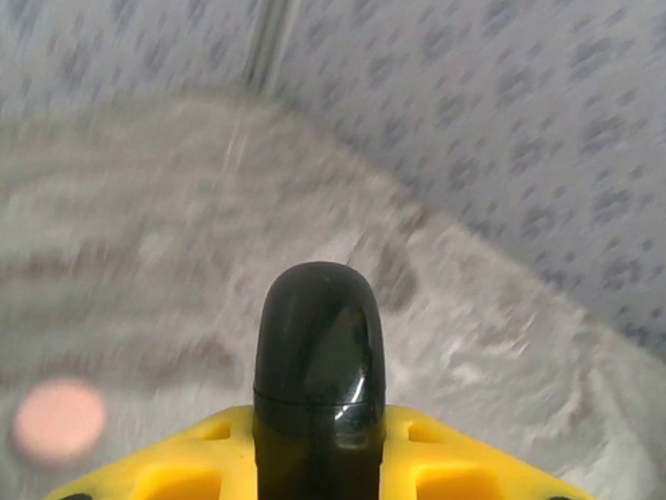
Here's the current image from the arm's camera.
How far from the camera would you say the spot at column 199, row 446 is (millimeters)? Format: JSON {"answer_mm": 72}
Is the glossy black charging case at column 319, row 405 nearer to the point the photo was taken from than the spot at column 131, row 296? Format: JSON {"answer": true}
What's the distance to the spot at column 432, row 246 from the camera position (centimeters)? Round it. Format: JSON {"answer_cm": 62}
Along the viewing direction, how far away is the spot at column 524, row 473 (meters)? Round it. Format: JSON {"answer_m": 0.07}
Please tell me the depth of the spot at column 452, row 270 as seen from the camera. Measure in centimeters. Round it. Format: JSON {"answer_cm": 59}
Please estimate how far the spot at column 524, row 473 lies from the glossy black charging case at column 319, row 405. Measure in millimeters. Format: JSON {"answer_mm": 27}
